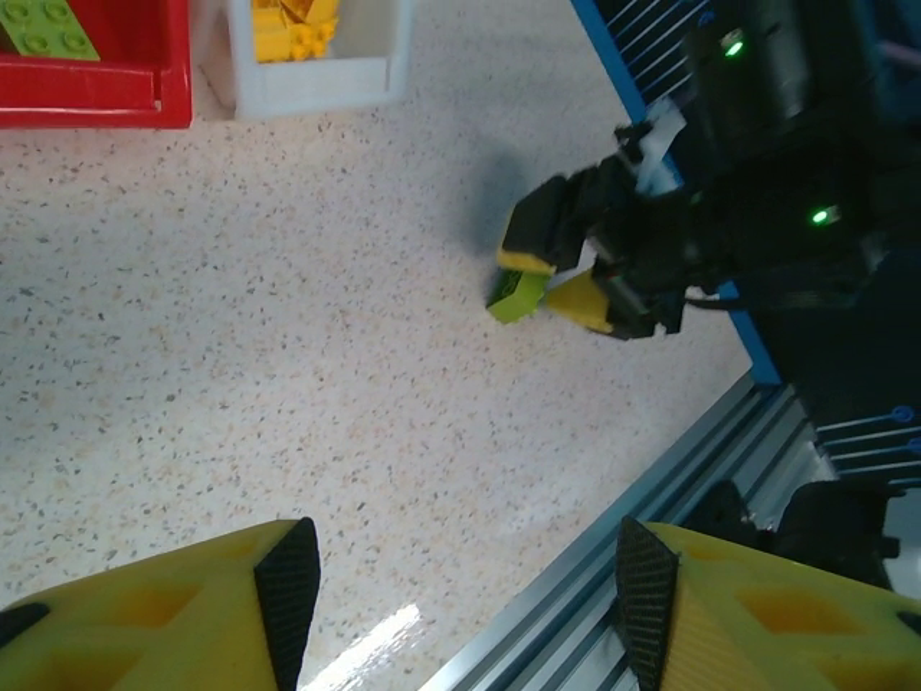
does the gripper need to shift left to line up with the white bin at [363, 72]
Yep
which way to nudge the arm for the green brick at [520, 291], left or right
Right
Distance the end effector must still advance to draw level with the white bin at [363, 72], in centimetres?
31.5 cm
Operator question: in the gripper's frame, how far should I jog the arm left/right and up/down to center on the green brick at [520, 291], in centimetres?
Right by 3.4 cm and down by 6.9 cm
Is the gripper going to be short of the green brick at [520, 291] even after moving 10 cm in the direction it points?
Yep
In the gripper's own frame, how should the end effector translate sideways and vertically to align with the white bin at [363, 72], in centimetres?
Left by 6.7 cm and up by 6.6 cm
